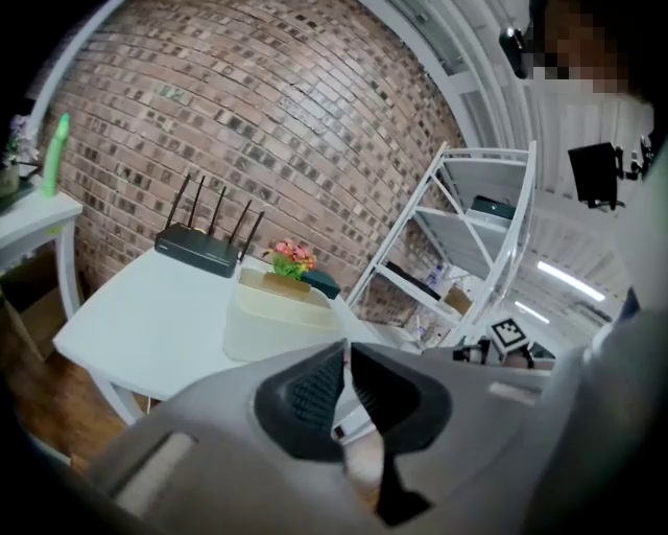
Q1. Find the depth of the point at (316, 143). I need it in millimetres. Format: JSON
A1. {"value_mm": 569}

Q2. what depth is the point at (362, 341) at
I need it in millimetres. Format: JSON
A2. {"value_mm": 543}

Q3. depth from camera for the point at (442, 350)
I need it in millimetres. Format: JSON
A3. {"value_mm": 229}

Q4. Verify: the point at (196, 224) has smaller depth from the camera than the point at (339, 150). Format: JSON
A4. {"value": true}

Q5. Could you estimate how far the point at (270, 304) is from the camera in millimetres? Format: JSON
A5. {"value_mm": 266}

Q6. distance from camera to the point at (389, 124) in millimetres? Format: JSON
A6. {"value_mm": 642}

